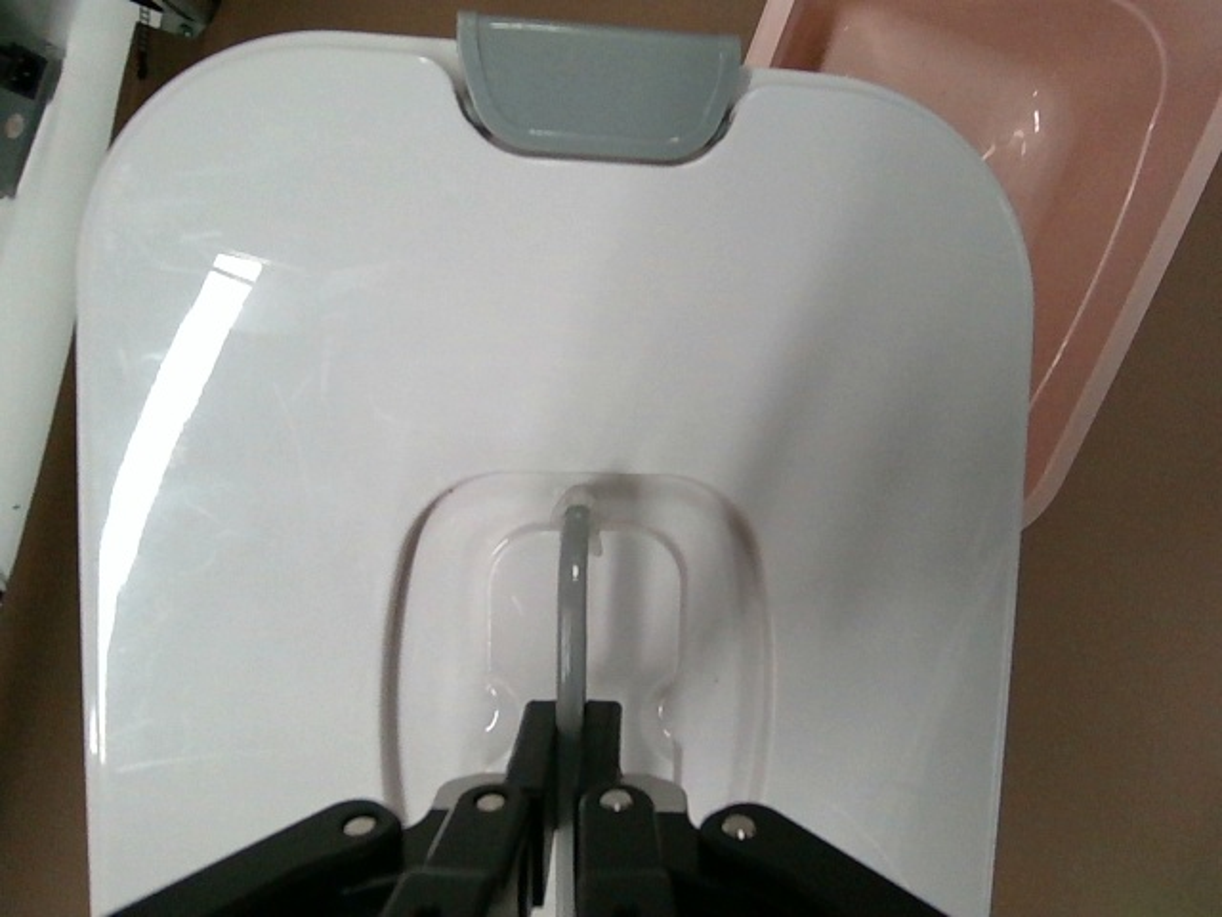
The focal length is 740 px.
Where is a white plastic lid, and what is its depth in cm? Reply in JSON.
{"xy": [556, 344], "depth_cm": 17.6}
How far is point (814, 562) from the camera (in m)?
0.188
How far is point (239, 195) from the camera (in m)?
0.162
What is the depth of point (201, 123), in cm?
15.8
